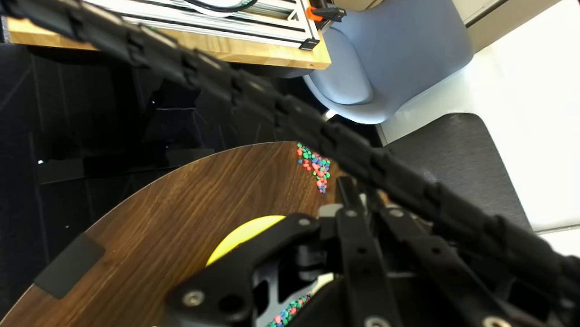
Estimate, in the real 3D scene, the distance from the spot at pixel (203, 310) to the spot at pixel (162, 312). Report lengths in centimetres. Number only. 0.9
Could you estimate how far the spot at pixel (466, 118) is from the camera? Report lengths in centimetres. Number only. 151.6
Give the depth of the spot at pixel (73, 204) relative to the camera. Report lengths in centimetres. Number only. 115.6
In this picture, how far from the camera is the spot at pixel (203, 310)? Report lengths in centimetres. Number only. 8.2
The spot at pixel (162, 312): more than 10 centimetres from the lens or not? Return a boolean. false
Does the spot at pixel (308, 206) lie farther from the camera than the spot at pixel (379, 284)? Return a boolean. true
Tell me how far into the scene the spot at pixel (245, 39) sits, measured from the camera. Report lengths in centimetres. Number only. 67.0
